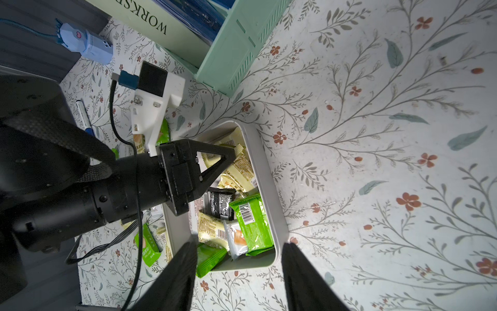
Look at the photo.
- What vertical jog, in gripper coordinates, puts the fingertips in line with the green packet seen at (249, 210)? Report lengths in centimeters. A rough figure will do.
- Down by 8 centimeters
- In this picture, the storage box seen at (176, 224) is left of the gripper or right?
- Left
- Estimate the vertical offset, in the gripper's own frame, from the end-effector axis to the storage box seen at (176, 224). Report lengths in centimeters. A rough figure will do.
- Down by 16 centimeters
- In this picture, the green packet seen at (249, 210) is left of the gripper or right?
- Right
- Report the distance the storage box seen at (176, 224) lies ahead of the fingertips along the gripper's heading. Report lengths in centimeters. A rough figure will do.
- 16 centimeters
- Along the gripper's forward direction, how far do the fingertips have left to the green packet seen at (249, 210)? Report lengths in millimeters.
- 115 millimeters
